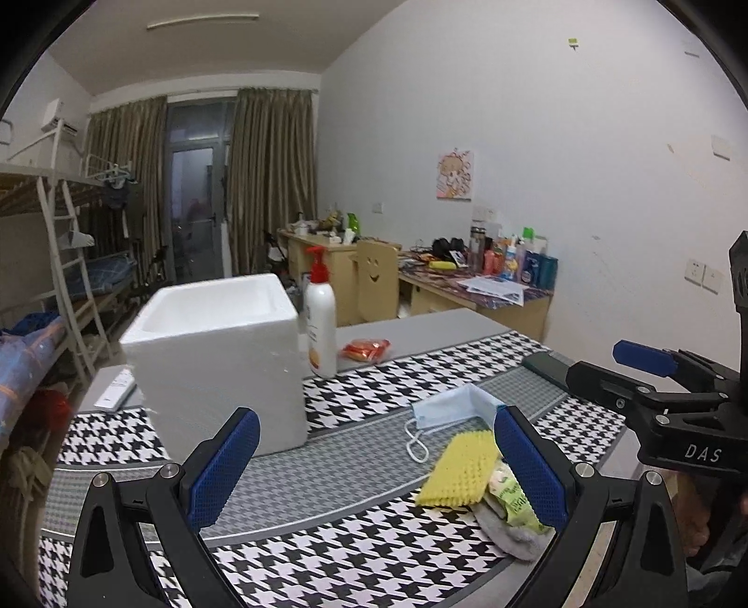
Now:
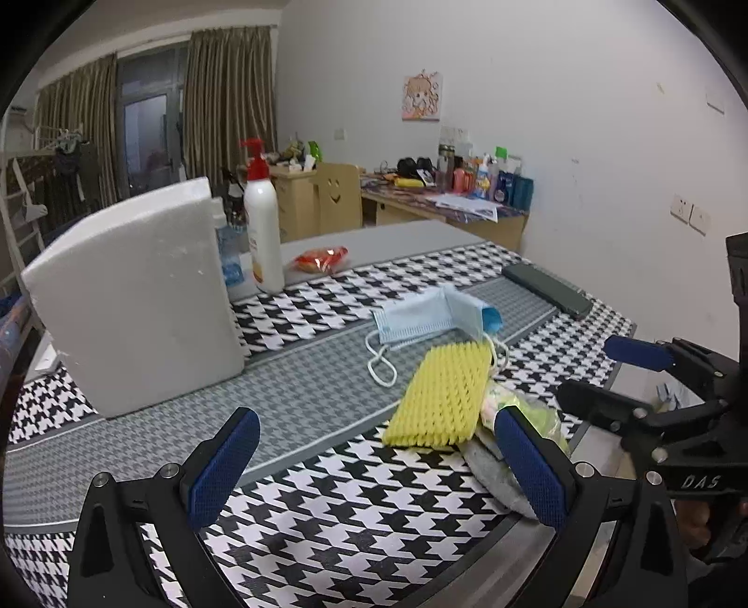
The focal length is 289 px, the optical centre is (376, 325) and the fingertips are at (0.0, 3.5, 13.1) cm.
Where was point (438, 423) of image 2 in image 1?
[457, 490]
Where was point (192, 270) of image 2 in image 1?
[279, 368]
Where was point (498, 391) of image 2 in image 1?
[503, 468]
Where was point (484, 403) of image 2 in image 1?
[492, 477]
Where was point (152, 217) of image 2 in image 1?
[251, 326]
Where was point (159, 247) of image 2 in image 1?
[257, 351]
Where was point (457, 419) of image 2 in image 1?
[471, 487]
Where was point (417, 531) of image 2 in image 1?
[436, 565]
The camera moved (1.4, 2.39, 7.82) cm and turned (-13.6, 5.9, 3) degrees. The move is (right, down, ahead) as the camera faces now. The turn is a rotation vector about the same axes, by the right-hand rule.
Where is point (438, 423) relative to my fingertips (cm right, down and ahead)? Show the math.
In image 1: (457, 490)
Lens distortion: too large to triangulate
Estimated depth ≈ 17.7 cm
Right of the camera ≈ 4.1 cm
Down from the camera ≈ 6.3 cm
From the fingertips = (right, down, depth) − fingertips = (4.1, 6.3, 17.7) − (0.0, 3.5, 13.1) = (4.1, 2.8, 4.6) cm
If I closed now, would that point be between the fingertips? no
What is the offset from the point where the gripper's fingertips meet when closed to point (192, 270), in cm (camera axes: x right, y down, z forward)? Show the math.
In image 1: (279, 368)
Lens distortion: too large to triangulate
Estimated depth ≈ 16.8 cm
Right of the camera ≈ -12.7 cm
Down from the camera ≈ -3.9 cm
From the fingertips = (right, down, depth) − fingertips = (-12.7, -3.9, 16.8) − (0.0, 3.5, 13.1) = (-12.7, -7.4, 3.7) cm
If I closed now, would that point be between the fingertips? no
